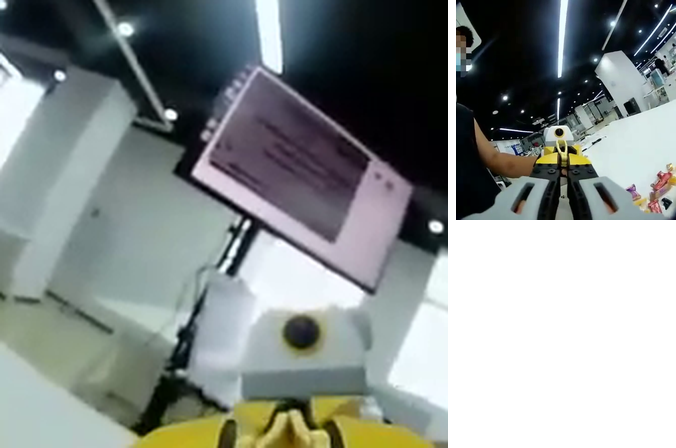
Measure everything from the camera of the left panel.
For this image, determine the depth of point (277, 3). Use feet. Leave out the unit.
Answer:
6.8
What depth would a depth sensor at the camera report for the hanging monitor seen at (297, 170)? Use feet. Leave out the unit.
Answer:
3.3
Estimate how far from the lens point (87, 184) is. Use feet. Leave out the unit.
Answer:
15.2
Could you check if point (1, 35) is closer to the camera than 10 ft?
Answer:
No.
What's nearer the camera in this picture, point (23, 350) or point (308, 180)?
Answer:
point (308, 180)
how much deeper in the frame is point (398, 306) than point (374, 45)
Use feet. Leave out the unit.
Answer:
6.4
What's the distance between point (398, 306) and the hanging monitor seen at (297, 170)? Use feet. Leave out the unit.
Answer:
13.3
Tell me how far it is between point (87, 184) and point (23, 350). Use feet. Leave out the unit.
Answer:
7.3
